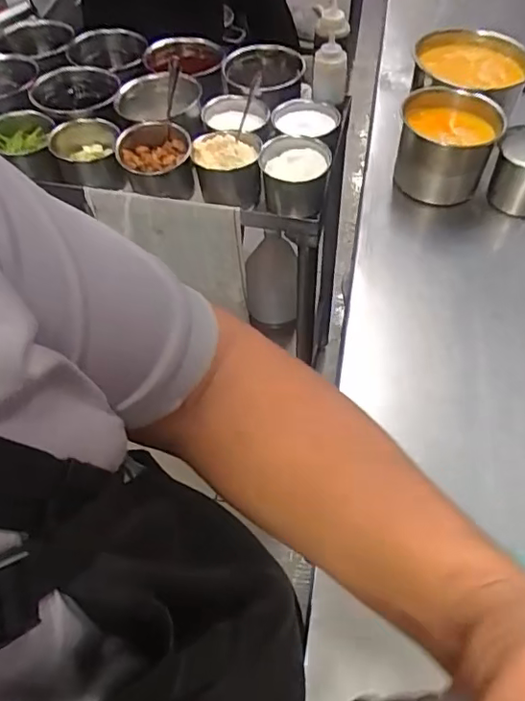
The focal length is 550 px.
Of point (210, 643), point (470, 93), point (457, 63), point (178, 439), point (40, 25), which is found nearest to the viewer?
point (210, 643)

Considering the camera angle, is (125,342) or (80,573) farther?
(125,342)

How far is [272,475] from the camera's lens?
0.30 meters

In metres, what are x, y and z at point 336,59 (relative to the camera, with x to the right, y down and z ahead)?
(0.137, -0.524, 1.057)

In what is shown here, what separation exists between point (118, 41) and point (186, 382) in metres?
1.16

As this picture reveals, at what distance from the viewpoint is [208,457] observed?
335mm

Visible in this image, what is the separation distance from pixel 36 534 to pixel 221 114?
1.05 meters

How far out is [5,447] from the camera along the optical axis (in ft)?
0.64

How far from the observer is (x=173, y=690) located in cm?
22.7

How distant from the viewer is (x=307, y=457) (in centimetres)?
28.0

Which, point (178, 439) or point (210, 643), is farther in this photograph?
point (178, 439)

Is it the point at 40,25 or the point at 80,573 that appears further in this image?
the point at 40,25

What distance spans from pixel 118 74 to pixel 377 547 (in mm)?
1169

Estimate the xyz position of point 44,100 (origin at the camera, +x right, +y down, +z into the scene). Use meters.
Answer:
(-0.399, -0.456, 1.103)

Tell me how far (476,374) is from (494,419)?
6.2cm

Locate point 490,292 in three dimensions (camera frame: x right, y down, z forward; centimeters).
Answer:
(32.3, -8.0, 77.4)

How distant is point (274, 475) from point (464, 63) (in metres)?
0.99

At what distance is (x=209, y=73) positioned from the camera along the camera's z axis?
1.18 metres

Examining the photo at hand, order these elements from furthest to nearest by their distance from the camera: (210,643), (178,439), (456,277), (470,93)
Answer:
1. (470,93)
2. (456,277)
3. (178,439)
4. (210,643)

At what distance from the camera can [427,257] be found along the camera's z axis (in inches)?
33.95

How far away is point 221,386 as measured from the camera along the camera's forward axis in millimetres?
320

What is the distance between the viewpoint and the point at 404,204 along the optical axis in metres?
0.92

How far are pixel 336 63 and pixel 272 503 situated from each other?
3.202ft
